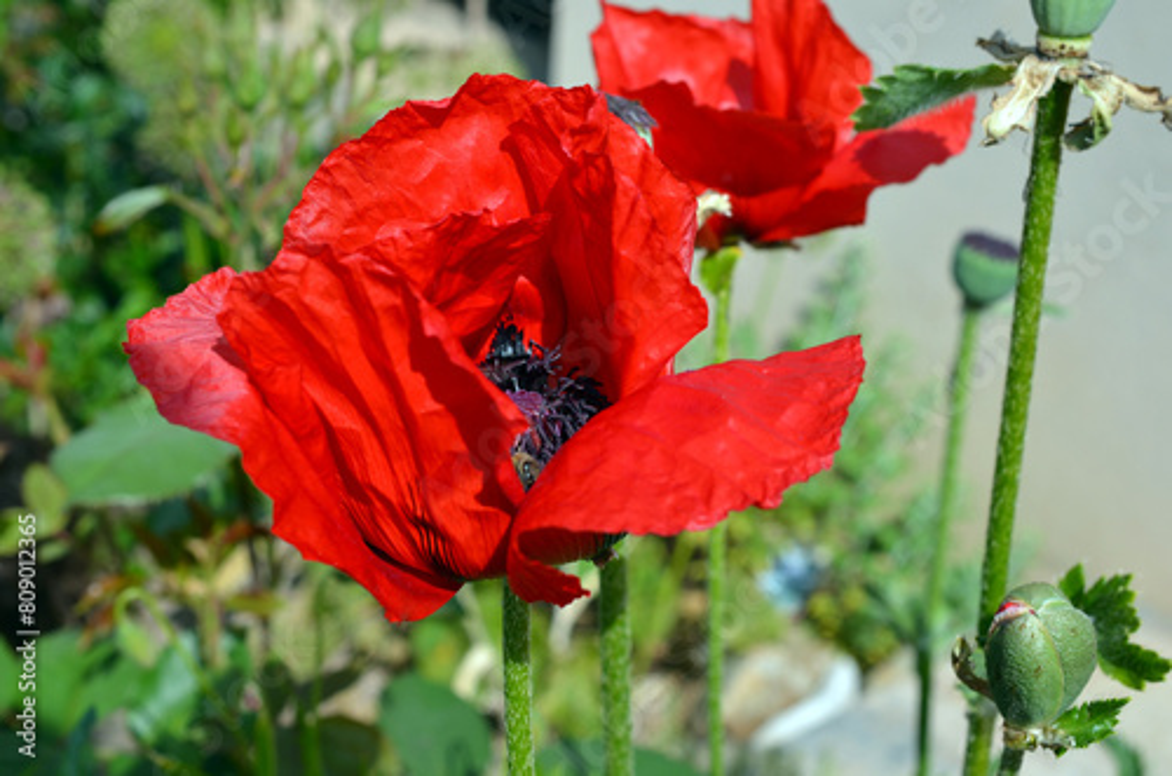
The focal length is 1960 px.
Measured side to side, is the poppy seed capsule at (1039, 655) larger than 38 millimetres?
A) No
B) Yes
A) No
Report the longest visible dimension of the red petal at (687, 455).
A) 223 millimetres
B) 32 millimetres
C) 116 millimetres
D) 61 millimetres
D) 61 millimetres
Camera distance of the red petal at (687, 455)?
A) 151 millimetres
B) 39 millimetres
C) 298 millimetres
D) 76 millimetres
C) 298 millimetres
